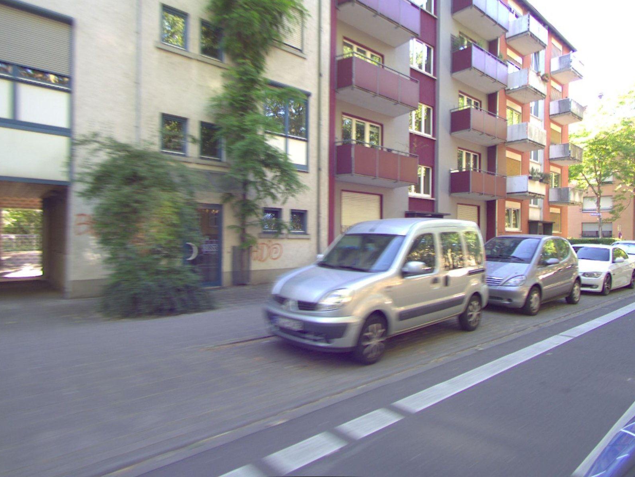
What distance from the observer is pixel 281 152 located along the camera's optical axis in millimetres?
11962

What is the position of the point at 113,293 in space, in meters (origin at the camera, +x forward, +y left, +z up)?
(6.83, 3.54, -0.91)

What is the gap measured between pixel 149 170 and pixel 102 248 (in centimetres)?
164

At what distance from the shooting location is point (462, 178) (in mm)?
18311

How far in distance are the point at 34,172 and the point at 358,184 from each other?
10.0 meters

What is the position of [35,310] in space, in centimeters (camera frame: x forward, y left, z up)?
(700, 502, -123)

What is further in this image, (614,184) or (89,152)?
(614,184)

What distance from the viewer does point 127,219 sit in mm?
7034

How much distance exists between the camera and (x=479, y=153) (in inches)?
820

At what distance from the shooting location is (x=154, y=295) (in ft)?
22.2

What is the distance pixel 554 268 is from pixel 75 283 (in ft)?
33.6

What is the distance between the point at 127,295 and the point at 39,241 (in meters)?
7.09

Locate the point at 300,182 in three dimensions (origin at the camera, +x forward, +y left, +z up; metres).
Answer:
(12.42, 0.53, 1.70)

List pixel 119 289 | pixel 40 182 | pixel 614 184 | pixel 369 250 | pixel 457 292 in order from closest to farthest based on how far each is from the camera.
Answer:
1. pixel 369 250
2. pixel 457 292
3. pixel 119 289
4. pixel 40 182
5. pixel 614 184

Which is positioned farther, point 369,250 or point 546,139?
point 546,139

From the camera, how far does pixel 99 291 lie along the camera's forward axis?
6907 mm

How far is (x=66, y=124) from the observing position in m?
8.39

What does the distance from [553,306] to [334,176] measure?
770 cm

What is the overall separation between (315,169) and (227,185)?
11.7 feet

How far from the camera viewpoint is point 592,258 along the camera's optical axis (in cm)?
1152

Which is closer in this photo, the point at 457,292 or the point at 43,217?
the point at 457,292

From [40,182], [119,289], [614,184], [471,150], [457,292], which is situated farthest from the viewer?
[614,184]

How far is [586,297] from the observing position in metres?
10.1
